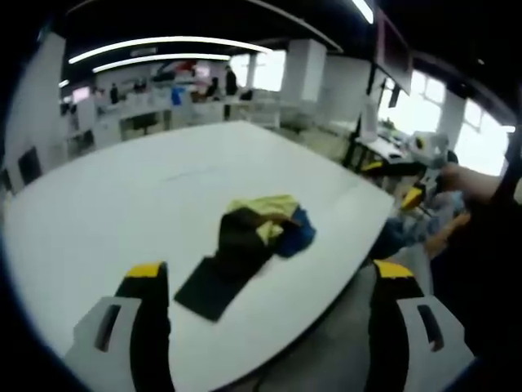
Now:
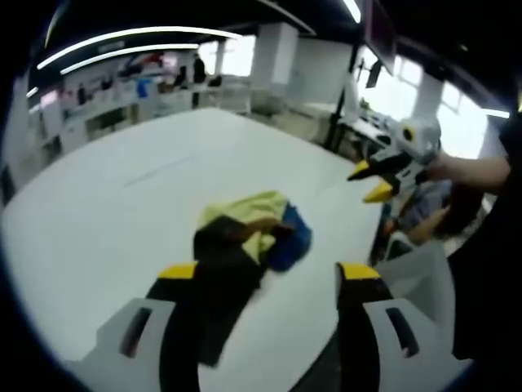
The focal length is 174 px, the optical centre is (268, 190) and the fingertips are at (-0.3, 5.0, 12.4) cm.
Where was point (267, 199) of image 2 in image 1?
[281, 200]
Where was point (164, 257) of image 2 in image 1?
[186, 246]
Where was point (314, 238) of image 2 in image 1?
[317, 236]
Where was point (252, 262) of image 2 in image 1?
[262, 243]
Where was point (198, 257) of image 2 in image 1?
[223, 235]
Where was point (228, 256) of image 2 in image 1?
[244, 235]
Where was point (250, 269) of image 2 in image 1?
[259, 250]
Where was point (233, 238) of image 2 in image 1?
[250, 223]
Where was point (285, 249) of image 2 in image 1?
[290, 240]
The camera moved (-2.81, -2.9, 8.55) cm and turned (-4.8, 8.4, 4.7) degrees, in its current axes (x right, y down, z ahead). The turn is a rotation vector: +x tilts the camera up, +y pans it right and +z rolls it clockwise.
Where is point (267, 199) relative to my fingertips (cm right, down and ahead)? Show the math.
Same point in image 1: (281, 200)
Lens distortion: small
Without the rotation = (281, 200) rotated by (4.8, -8.4, -4.7) degrees = (256, 185)
Shift in y = 185 − 199 = -14 px
Pixels from centre = 185 − 190 = -5 px
Depth = (focal length × move down − pixels from centre × move ahead) ÷ shift = (174 × (-2.9) − (-5) × 8.55) ÷ (-14) = (-504.6 − (-42.75)) ÷ (-14) = -461.85 ÷ (-14) = 33.0 cm
Right of the camera ≈ 0.0 cm
Down from the camera ≈ 1.7 cm
Offset = (right, down, depth) − fingertips = (0.0, 1.7, 33.0) − (-0.3, 5.0, 12.4) = (0.3, -3.3, 20.6) cm
Would the fingertips close on that exact spot? no
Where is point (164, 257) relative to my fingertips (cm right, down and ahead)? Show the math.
Same point in image 1: (186, 246)
Lens distortion: too large to triangulate
Depth ≈ 25.1 cm
Right of the camera ≈ -18.3 cm
Down from the camera ≈ 11.8 cm
Offset = (right, down, depth) − fingertips = (-18.3, 11.8, 25.1) − (-0.3, 5.0, 12.4) = (-18.0, 6.8, 12.7) cm
Would the fingertips close on that exact spot? no
